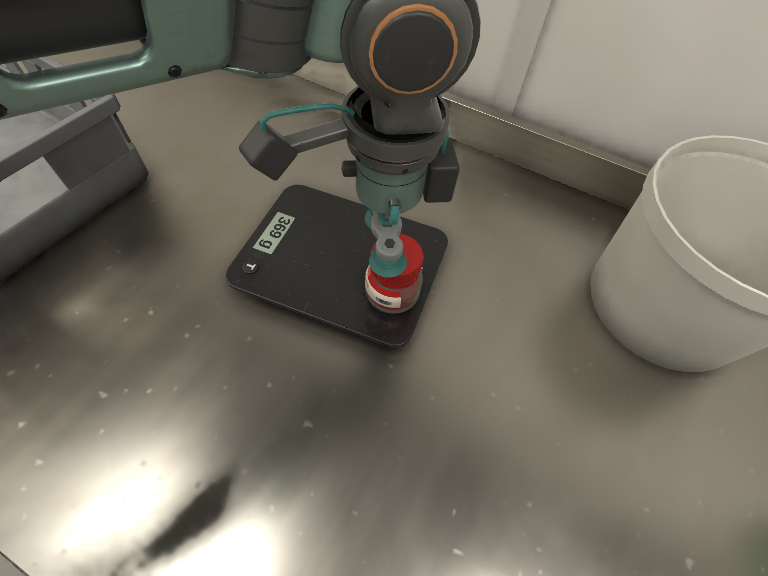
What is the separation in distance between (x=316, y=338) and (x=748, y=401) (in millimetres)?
456

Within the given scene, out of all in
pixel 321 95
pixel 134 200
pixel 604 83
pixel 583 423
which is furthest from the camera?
pixel 321 95

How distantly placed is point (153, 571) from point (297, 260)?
311 mm

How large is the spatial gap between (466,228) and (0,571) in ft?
4.52

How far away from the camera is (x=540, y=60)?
53.3cm

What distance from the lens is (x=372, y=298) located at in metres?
0.46

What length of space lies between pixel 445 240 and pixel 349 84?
1.059 feet

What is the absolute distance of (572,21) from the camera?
1.596 ft

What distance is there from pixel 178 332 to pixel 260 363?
0.318 ft

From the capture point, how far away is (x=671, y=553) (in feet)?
1.24

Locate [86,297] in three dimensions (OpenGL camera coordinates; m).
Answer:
(-0.327, -0.010, -0.482)

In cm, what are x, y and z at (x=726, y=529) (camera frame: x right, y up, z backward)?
(30.5, -21.5, -39.0)

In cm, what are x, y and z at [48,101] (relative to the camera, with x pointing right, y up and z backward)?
(-12.6, 7.0, -16.5)

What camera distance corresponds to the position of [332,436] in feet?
1.36

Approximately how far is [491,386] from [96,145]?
511 millimetres

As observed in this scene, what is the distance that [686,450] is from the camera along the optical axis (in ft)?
1.40

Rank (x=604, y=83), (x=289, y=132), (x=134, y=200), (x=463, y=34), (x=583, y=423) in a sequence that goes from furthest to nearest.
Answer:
1. (x=289, y=132)
2. (x=134, y=200)
3. (x=604, y=83)
4. (x=583, y=423)
5. (x=463, y=34)

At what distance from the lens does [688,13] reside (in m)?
0.43

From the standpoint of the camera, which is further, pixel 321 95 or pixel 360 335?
pixel 321 95

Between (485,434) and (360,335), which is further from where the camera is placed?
(360,335)

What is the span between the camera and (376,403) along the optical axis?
17.12 inches

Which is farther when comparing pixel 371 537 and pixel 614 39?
pixel 614 39

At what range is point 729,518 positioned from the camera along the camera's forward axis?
1.296 ft
